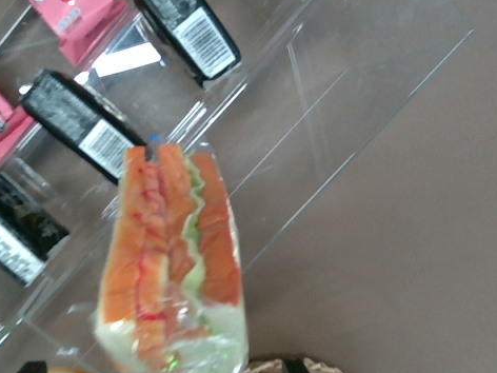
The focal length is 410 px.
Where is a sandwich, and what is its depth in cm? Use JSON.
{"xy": [175, 276], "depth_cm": 13.8}
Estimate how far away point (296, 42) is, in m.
0.349
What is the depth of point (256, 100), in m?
0.358
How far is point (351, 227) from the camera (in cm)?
38.8
